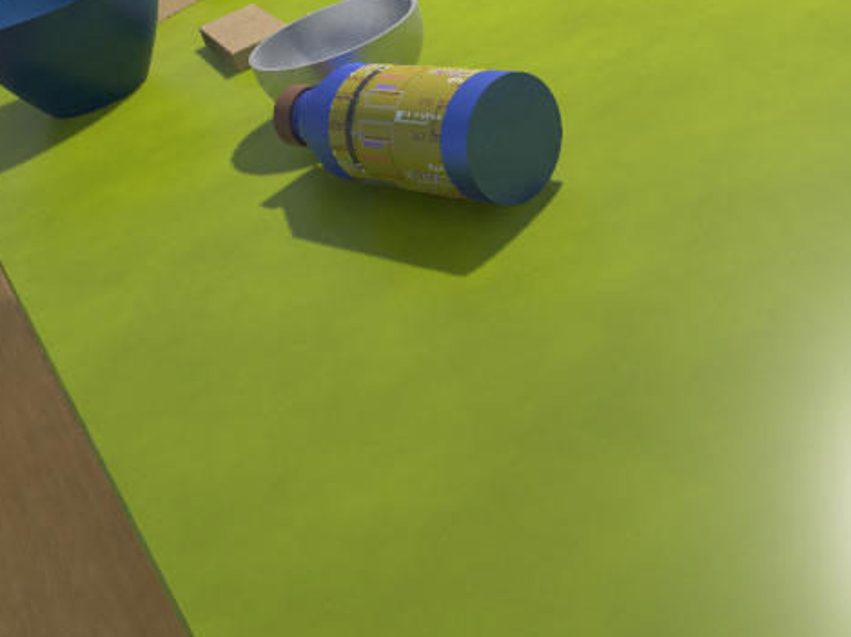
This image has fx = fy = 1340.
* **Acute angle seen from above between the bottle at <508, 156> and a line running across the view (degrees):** 46
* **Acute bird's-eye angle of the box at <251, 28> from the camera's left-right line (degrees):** 67
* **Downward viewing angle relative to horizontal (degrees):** 29
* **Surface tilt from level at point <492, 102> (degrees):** 90
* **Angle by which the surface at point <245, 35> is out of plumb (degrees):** 89
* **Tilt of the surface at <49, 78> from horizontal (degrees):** 63
